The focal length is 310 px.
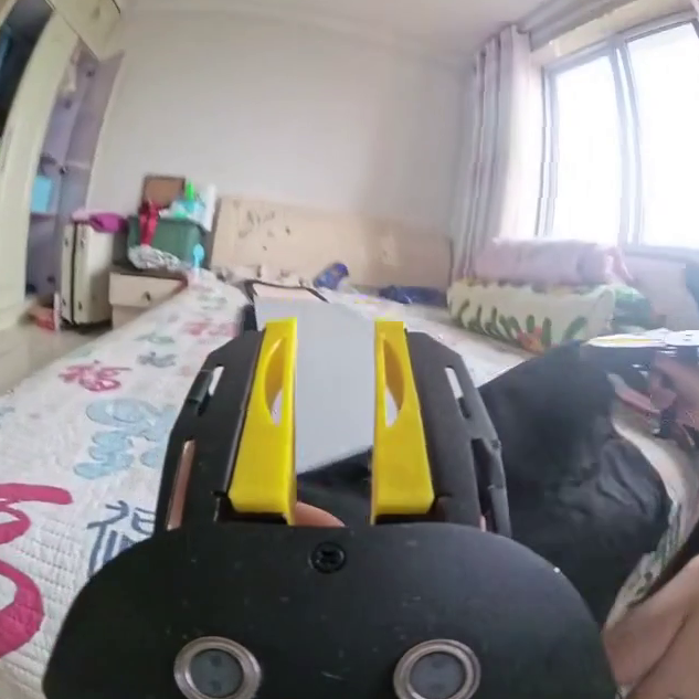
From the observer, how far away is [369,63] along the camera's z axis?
2248mm

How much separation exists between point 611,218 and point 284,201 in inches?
107.81

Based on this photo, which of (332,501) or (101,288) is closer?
(332,501)

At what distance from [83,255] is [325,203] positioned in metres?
2.119

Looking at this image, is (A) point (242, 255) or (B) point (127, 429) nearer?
(B) point (127, 429)

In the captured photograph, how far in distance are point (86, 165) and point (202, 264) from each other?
1.607m

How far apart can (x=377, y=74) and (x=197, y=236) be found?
2.383 meters

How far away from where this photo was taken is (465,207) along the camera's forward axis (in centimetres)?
262.6

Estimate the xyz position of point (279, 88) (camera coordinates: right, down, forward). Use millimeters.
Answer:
(-644, -2397, 2184)

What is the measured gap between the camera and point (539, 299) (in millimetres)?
1256

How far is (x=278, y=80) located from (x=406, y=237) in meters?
2.007

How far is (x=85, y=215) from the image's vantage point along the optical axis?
171.5 centimetres

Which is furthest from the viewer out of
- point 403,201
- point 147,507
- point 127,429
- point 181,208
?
point 403,201

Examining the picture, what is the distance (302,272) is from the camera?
105.03 inches

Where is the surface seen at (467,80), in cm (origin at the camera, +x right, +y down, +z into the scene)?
(135.2, -292.3, 244.8)

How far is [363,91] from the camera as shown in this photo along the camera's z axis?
2346 millimetres

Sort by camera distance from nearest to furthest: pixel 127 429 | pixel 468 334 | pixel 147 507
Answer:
pixel 147 507
pixel 127 429
pixel 468 334

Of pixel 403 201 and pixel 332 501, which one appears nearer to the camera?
pixel 332 501

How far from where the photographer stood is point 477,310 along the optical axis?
1641mm

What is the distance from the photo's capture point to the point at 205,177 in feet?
7.551

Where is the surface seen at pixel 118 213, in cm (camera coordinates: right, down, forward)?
(-208.6, -116.7, 214.0)

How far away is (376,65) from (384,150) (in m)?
0.964

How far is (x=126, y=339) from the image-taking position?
67.1 centimetres
